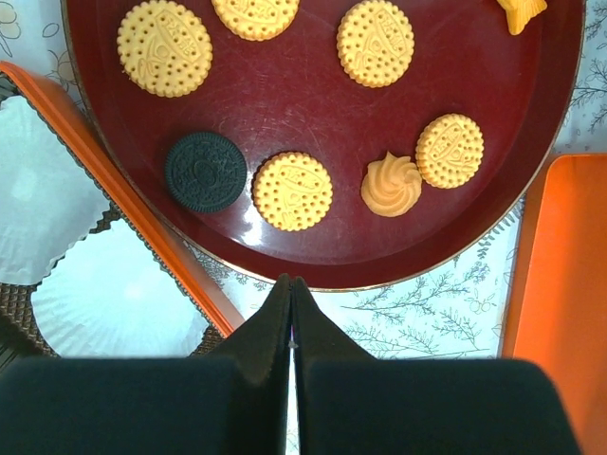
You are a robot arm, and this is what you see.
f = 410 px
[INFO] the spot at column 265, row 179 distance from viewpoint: 24.0 cm
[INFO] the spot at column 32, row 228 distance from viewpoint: 22.1 cm
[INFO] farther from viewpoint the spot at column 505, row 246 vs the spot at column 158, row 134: The spot at column 505, row 246
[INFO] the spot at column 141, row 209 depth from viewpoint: 20.0 cm
